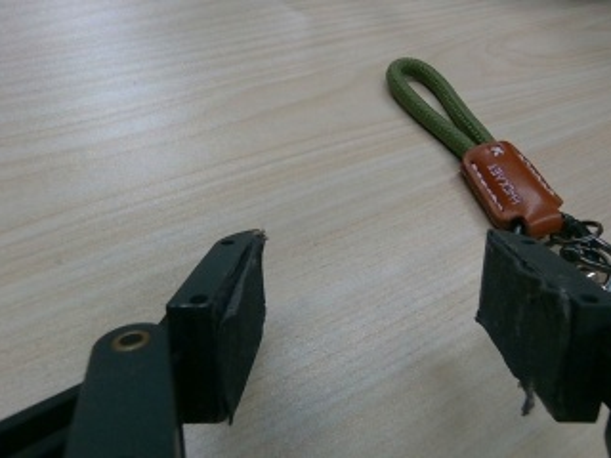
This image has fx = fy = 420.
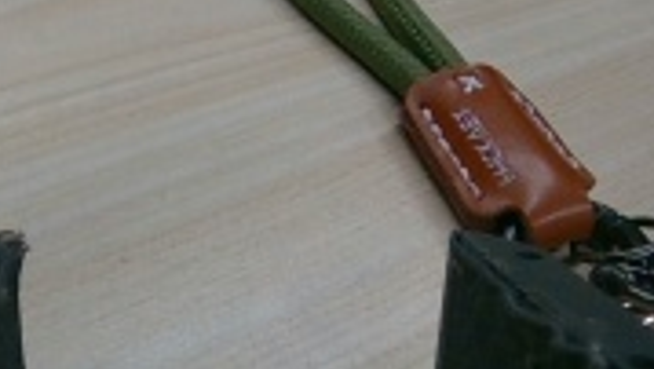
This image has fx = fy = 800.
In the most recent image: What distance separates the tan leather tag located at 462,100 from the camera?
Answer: 16.3 centimeters.
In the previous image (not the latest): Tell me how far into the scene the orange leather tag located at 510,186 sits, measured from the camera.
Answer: 14.0 centimeters.
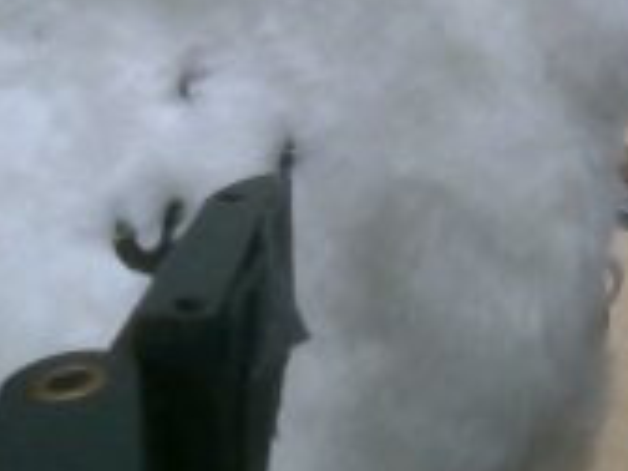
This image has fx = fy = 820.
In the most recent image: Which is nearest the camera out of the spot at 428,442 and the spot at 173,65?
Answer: The spot at 428,442.
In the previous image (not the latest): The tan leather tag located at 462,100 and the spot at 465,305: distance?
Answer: 7.6 centimeters.
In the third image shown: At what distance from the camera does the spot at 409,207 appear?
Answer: 10.8 centimeters.
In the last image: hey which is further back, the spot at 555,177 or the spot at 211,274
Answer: The spot at 555,177.
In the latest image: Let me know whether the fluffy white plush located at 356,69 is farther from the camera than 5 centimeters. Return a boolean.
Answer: True
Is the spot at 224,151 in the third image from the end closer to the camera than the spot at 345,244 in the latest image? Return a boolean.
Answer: False
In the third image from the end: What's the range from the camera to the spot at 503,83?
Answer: 19.8 centimeters.
